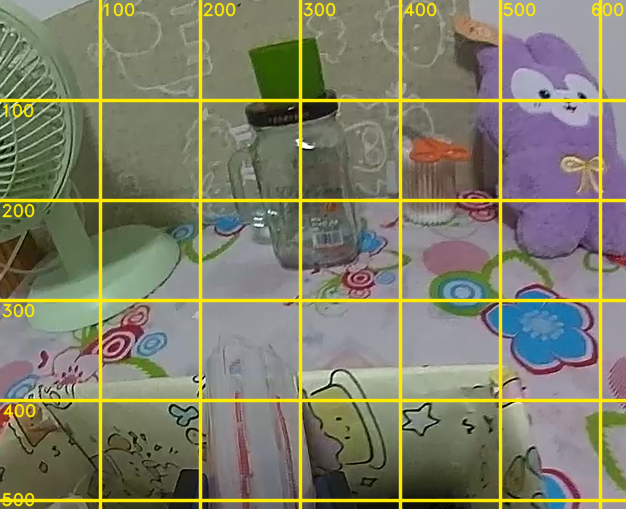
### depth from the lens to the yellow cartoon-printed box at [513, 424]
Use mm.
130 millimeters

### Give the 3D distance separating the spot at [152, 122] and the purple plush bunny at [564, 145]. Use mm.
405 millimeters

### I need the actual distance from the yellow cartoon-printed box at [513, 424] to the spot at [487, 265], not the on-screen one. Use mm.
264 millimeters

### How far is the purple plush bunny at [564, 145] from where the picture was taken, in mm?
356 millimeters

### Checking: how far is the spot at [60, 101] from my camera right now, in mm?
289 millimeters

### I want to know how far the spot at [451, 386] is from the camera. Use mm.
150 millimeters

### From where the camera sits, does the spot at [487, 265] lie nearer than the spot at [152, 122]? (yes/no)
yes

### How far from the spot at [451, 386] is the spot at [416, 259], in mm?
254 millimeters

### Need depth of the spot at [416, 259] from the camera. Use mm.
397 millimeters

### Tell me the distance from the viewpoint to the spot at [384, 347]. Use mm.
312 millimeters

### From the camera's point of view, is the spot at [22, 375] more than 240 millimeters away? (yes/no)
yes

